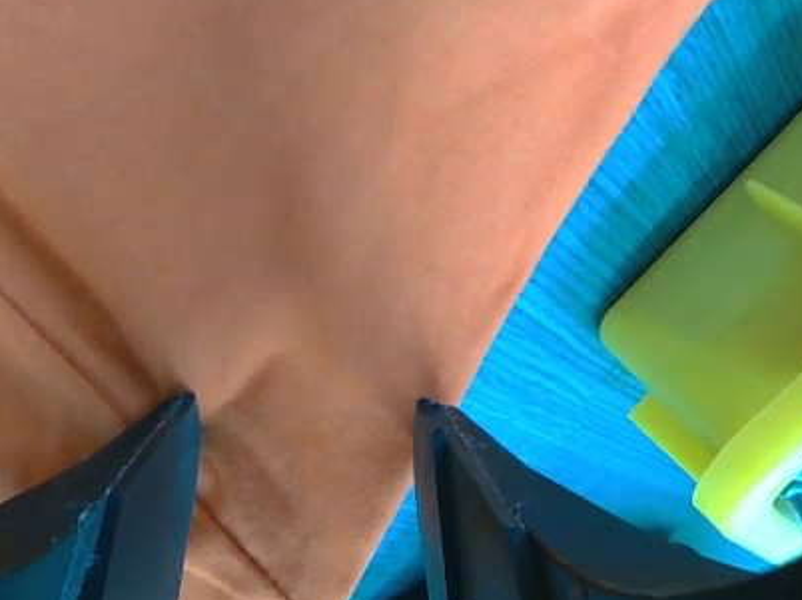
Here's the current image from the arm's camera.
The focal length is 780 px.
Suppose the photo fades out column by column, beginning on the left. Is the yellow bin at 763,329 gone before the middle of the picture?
no
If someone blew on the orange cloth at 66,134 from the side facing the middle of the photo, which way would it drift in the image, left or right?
left
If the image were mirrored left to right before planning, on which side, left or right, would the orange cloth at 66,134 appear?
right
